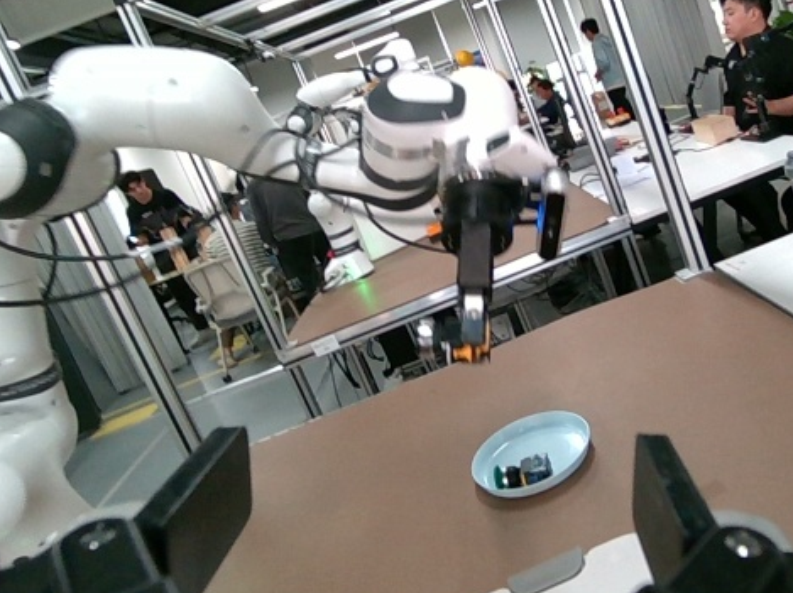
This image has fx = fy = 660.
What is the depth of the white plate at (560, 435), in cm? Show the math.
Real span ≈ 18.2 cm
Edges: (477, 482), (589, 426)
Apparent span = √((589 - 477)² + (482 - 426)²) = 125 px
Distance = focal length × real span / apparent span = 660 × 18.2 / 125 = 96.1 cm
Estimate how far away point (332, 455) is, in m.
1.207
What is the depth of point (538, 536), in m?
0.800
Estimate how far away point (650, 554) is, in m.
0.135
